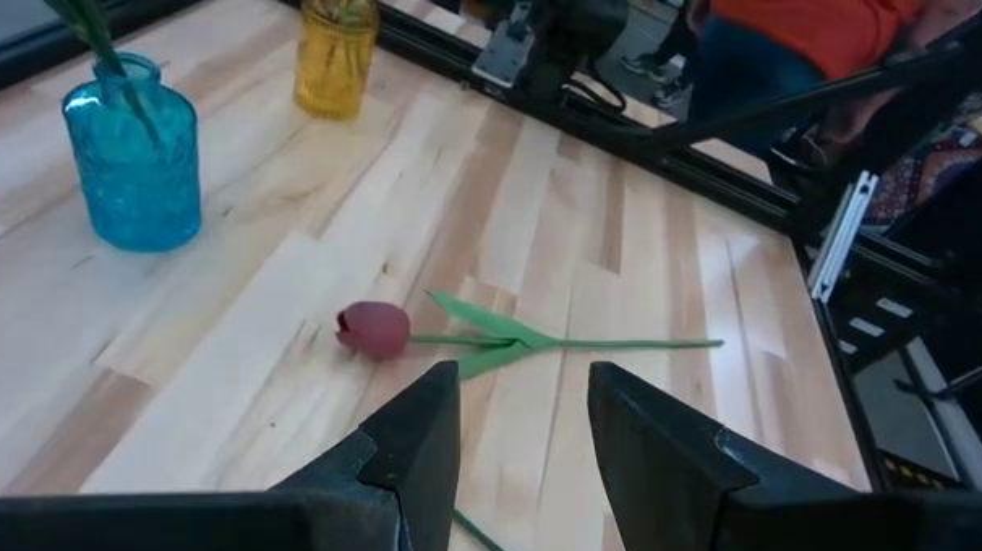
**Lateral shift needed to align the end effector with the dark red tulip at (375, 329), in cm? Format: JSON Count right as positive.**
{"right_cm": -7.3}

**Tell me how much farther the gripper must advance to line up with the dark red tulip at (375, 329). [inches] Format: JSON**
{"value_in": 7.7}

